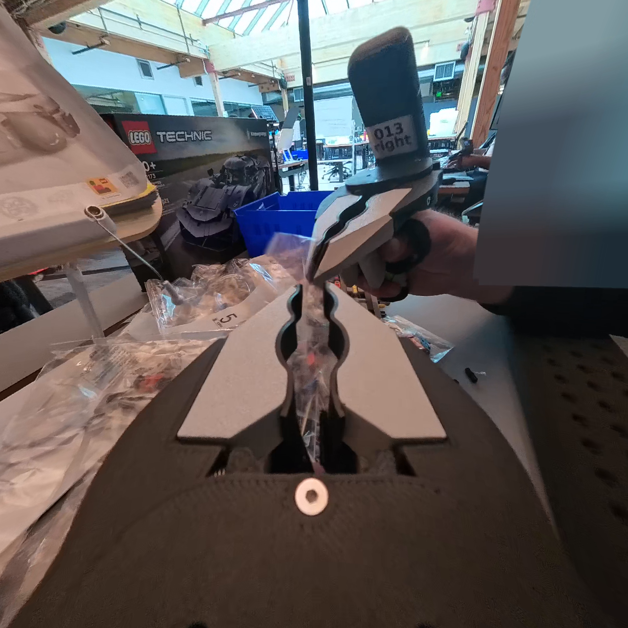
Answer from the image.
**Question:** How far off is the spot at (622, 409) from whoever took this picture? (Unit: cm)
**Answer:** About 20.4 centimeters

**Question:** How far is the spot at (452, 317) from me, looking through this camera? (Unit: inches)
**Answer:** About 13.8 inches

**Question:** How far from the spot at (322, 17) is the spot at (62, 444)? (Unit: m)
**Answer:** About 7.121 meters

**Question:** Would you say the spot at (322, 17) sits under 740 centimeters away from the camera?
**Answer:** Yes

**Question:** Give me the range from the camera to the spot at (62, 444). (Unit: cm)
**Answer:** About 23.0 centimeters

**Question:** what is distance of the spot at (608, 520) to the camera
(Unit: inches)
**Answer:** About 5.9 inches

